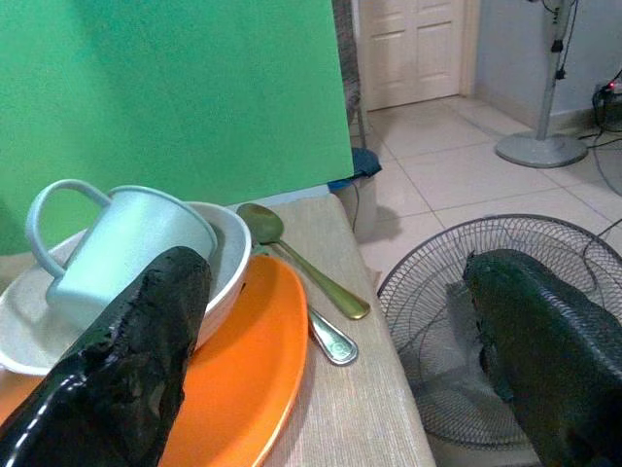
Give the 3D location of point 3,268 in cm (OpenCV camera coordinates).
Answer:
(-33.9, 4.0, 43.2)

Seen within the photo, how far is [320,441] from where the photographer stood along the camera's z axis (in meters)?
0.22

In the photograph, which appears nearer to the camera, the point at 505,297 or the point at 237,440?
the point at 505,297

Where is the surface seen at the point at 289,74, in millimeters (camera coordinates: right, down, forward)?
(-22, -152, 382)

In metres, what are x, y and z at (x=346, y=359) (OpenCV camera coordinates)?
(0.023, 0.084, 0.258)

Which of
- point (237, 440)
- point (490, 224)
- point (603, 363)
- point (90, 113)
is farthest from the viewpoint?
point (490, 224)

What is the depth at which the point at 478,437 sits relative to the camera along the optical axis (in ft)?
2.40

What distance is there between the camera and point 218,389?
246 mm

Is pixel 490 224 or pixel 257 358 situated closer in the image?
pixel 257 358

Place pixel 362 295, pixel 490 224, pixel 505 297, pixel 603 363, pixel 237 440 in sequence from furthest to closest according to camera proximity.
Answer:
pixel 490 224
pixel 362 295
pixel 237 440
pixel 505 297
pixel 603 363

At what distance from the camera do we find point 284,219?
0.41m

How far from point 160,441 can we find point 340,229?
32.1cm

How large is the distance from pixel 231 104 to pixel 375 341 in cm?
26.7

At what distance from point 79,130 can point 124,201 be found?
0.621 ft

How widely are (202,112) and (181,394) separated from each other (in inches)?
14.21

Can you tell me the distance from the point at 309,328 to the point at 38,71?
339mm

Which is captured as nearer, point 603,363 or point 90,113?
point 603,363

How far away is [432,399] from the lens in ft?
2.44

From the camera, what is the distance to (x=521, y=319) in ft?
0.25

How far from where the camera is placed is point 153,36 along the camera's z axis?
354mm

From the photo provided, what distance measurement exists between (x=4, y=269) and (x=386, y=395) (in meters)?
0.43

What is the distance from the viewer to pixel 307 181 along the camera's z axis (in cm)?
44.8

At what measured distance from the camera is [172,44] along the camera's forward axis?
0.36 meters
